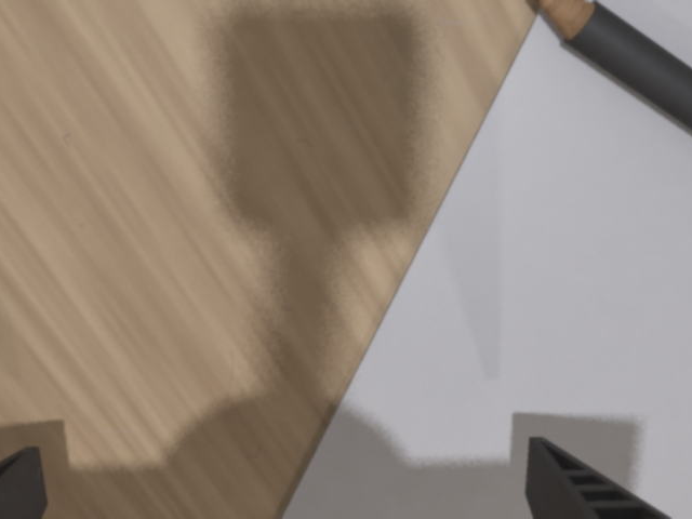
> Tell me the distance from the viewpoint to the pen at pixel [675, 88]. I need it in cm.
About 13.6 cm from the camera.
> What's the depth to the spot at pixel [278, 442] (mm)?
Around 166 mm.
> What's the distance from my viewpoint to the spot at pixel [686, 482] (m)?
Roughly 0.170 m from the viewpoint.
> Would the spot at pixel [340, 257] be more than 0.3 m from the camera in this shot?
no
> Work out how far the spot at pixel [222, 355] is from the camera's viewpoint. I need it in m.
Looks like 0.159 m.
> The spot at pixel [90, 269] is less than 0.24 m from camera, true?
yes
